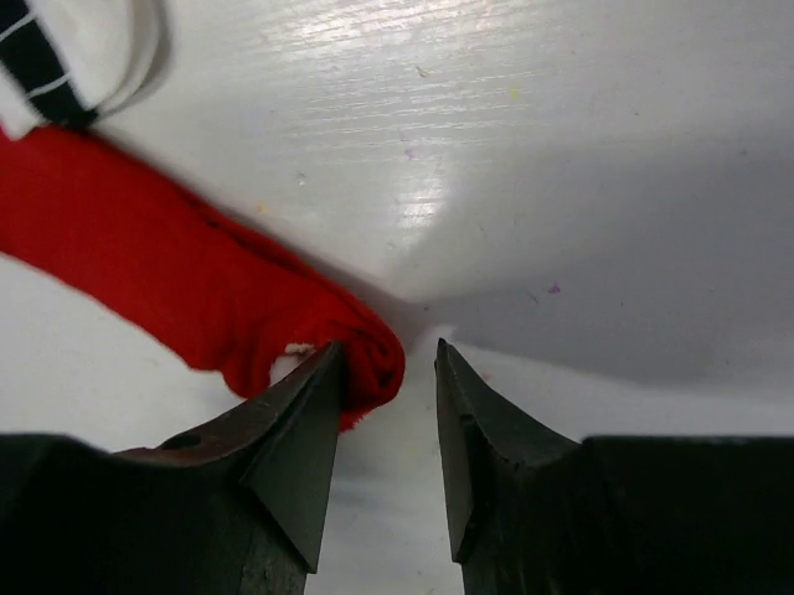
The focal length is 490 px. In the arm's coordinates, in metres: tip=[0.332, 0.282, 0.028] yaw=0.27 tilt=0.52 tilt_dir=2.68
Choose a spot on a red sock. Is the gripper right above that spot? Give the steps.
Red sock: at (89, 216)
Spot straight below the gripper: (400, 340)
Error right in the image: about -0.125 m
Error up in the image: about 0.025 m
Image right, in the arm's axes = (cos(yaw), sin(yaw)) = (cos(0.27), sin(0.27)) = (0.964, 0.267)
Image up, in the arm's axes = (-sin(yaw), cos(yaw)) = (-0.267, 0.964)
Move = error right * image right + error up * image up = -0.125 * (0.964, 0.267) + 0.025 * (-0.267, 0.964) = (-0.127, -0.009) m
New position = tip + move = (0.332, 0.282) + (-0.127, -0.009) = (0.205, 0.273) m
Length of the move = sqrt((-0.127)^2 + (-0.009)^2) = 0.127 m
Lined up (within 0.02 m)? 0.127 >= 0.02, so no
